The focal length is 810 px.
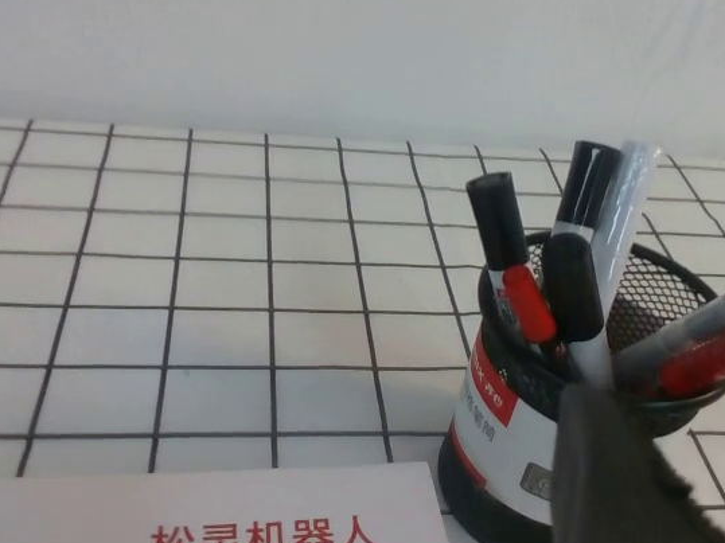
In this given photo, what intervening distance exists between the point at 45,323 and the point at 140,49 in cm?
20.1

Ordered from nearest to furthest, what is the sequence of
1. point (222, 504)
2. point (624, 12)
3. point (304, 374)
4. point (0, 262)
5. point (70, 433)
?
point (222, 504) → point (70, 433) → point (304, 374) → point (0, 262) → point (624, 12)

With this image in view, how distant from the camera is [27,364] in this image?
0.362m

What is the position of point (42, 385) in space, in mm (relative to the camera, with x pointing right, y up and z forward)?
(-137, -49, 355)

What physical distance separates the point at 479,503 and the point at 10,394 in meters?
0.200

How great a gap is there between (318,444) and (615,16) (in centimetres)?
34.6

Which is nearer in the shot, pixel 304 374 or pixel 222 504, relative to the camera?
pixel 222 504

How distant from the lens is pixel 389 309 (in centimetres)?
42.2

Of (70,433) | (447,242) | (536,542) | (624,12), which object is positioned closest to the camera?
(536,542)

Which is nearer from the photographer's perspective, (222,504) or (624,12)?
(222,504)

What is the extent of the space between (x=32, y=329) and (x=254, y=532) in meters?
0.191

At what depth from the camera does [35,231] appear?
0.442 m

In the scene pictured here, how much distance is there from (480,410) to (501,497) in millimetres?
33

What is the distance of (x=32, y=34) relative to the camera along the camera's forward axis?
0.494 meters

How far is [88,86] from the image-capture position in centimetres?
51.8

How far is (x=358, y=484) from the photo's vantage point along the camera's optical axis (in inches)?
10.17

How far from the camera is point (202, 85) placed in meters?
0.525

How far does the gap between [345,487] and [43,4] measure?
14.40 inches

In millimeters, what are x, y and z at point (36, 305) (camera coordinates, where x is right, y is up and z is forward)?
(-156, -16, 396)

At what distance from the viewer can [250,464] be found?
33.4cm

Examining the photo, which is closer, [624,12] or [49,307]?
[49,307]

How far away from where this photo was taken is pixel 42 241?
0.437 metres

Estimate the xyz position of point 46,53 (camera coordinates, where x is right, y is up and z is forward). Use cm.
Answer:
(-19.2, 13.3, 50.2)
